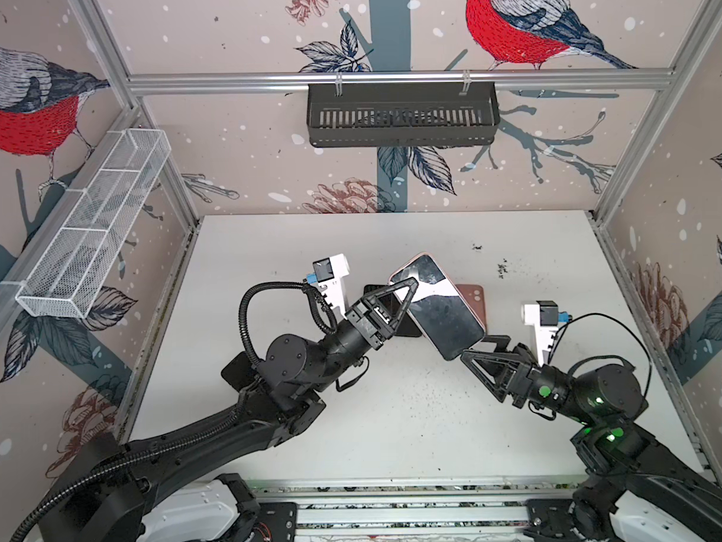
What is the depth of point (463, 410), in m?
0.882
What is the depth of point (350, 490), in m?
0.812
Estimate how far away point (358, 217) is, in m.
1.288
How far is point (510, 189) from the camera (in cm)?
123.7
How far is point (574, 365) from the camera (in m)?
0.593
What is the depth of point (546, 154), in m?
1.154
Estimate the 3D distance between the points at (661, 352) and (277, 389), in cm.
94.3
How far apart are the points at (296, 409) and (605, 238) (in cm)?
107.5
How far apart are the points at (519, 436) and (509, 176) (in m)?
0.692
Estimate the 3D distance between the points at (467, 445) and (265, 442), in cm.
45.1
